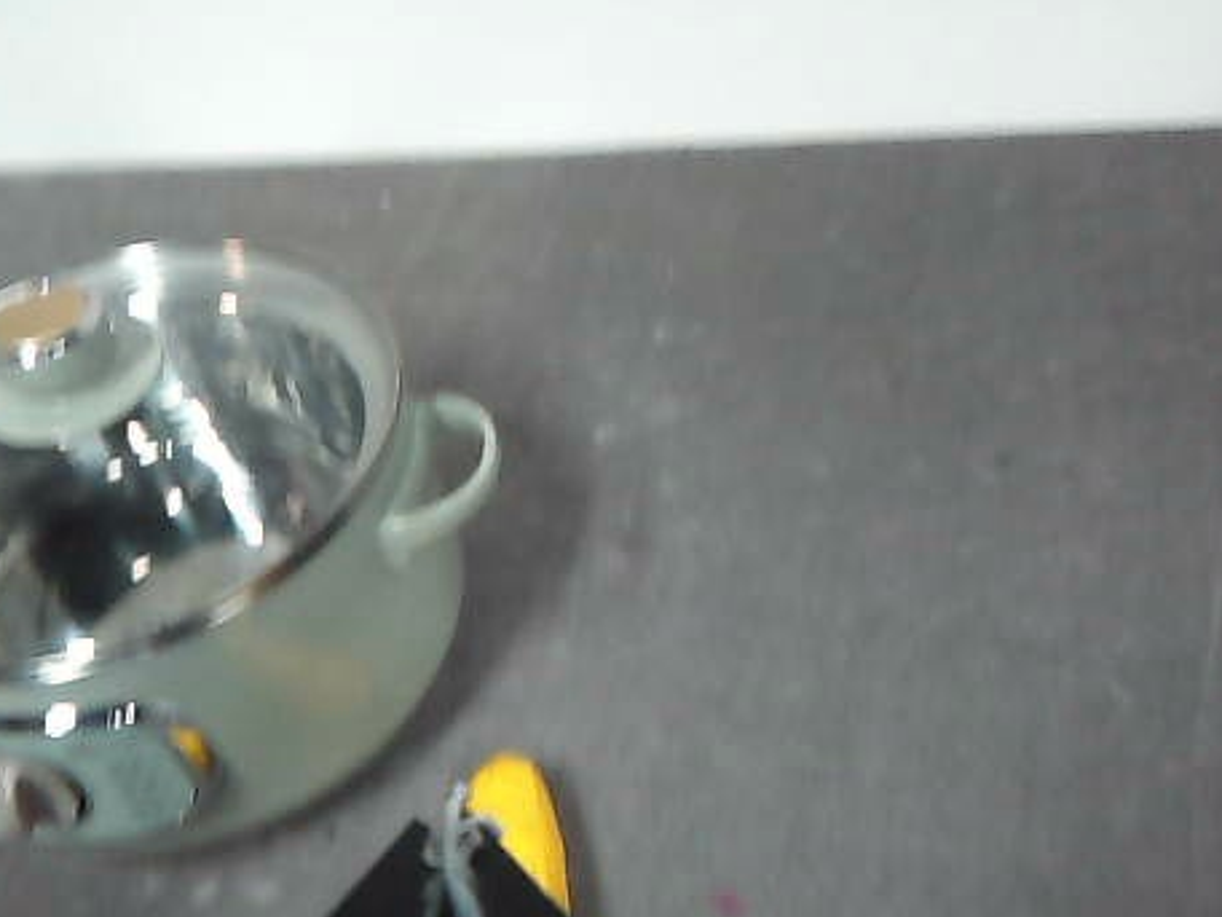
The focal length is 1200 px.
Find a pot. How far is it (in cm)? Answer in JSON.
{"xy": [306, 671], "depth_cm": 42.4}
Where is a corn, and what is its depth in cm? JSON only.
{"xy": [523, 821], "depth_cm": 43.5}
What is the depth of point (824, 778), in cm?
46.1
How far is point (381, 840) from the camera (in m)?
0.480
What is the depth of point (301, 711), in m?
0.433
